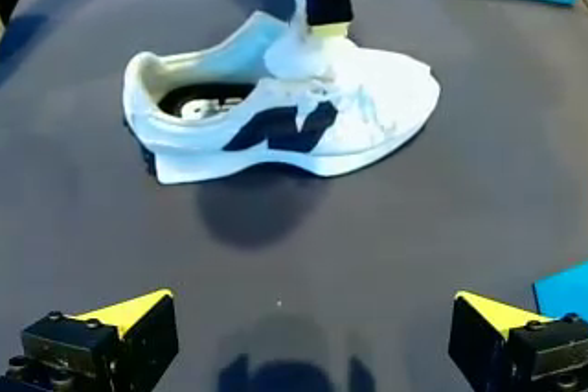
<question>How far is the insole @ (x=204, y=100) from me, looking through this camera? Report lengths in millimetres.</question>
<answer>343</answer>
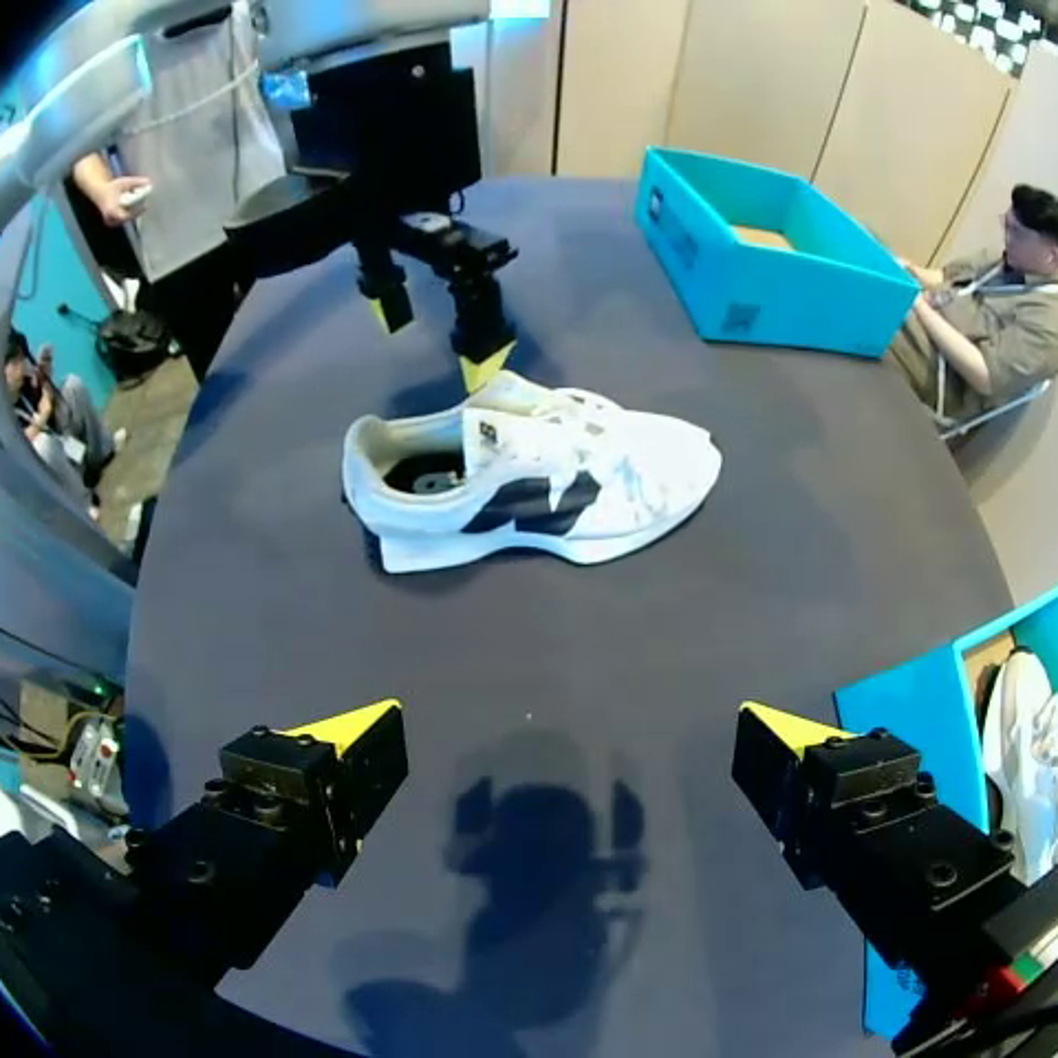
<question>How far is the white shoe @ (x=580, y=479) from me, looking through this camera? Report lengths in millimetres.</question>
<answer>317</answer>
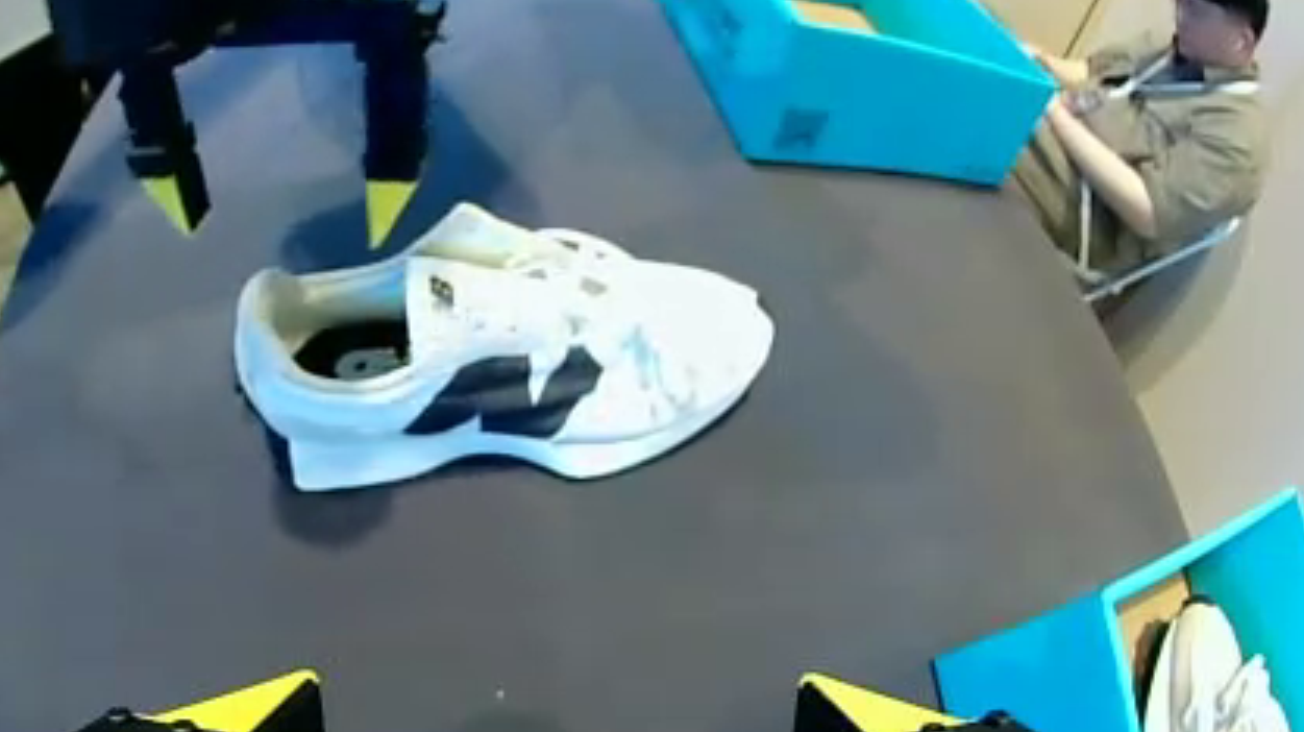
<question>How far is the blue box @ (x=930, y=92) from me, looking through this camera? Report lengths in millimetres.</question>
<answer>429</answer>
